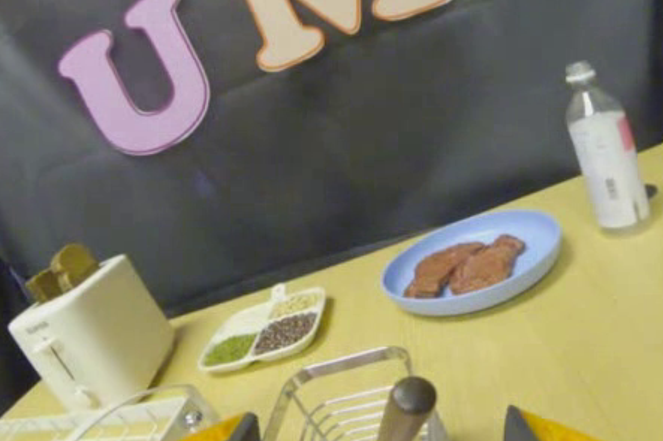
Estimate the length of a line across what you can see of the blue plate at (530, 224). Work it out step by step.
Actual span ~ 19.9 cm
Opposite edges: (386, 293), (560, 236)
Span in the image = sqrt((560 - 386)**2 + (293 - 236)**2) = 183 px
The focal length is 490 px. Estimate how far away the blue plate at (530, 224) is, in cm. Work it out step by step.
Distance from the camera = focal length * actual span / span in the image = 490 * 19.9 / 183 = 53.3 cm
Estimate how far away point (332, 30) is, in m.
0.745
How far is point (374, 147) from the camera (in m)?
0.812
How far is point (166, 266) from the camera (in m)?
0.898
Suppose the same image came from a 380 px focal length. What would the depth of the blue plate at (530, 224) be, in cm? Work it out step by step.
Distance from the camera = focal length * actual span / span in the image = 380 * 19.9 / 183 = 41.3 cm
